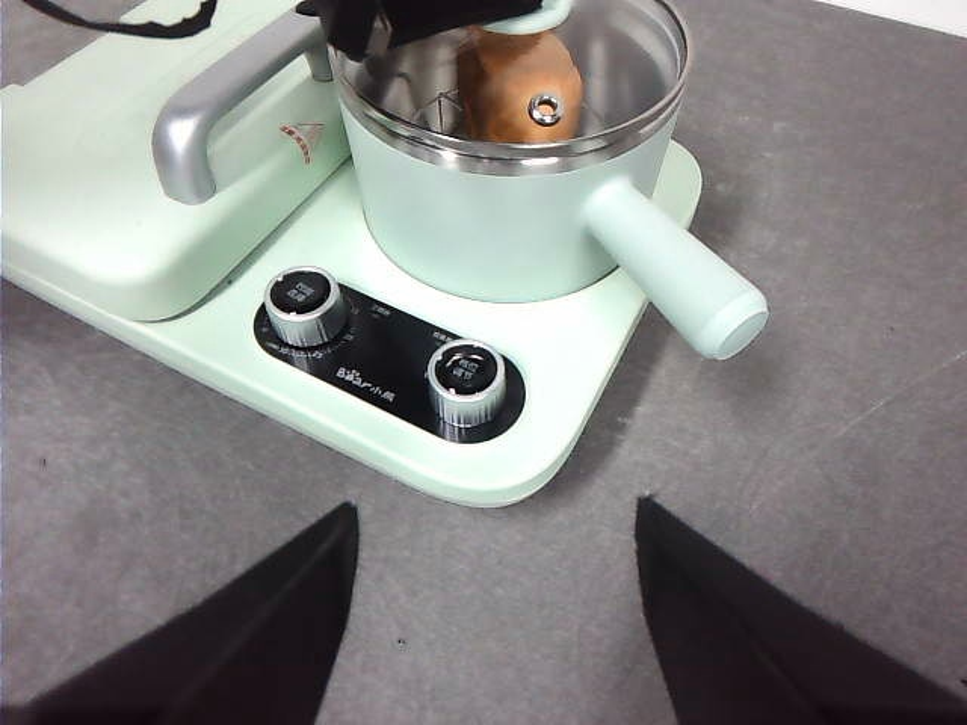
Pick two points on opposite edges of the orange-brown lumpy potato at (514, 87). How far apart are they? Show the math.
Physical size ≈ 5.9 cm
Edge pixels: (460, 90), (582, 85)
Size in pixels = √((582 − 460)² + (90 − 85)²) = 122 px
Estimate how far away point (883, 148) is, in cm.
48.4
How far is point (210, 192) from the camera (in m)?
0.317
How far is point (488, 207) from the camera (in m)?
0.281
